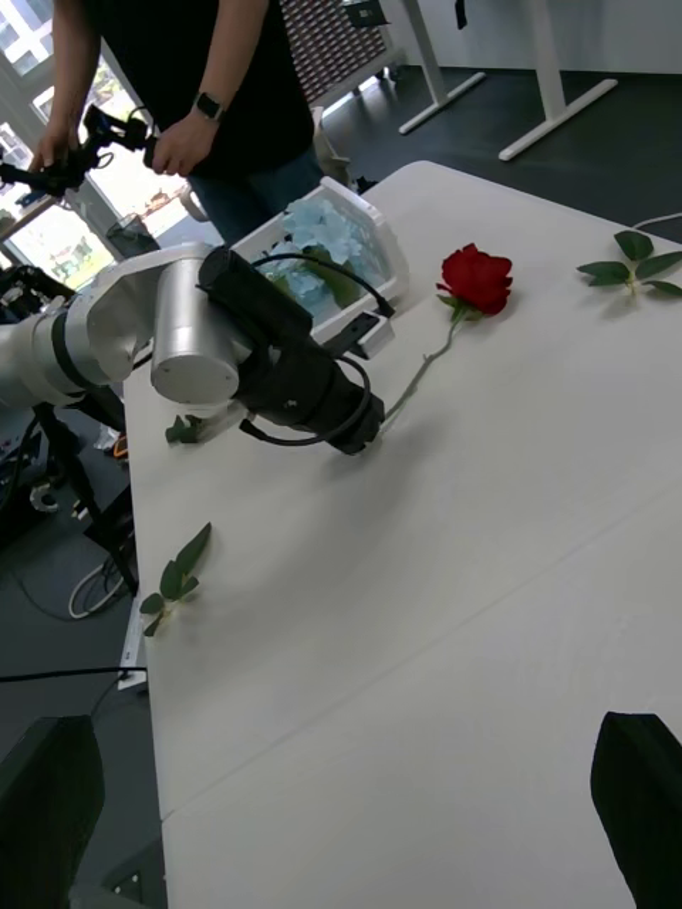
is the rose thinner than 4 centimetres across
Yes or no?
No

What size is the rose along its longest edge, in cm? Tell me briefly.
It's 9 centimetres long.

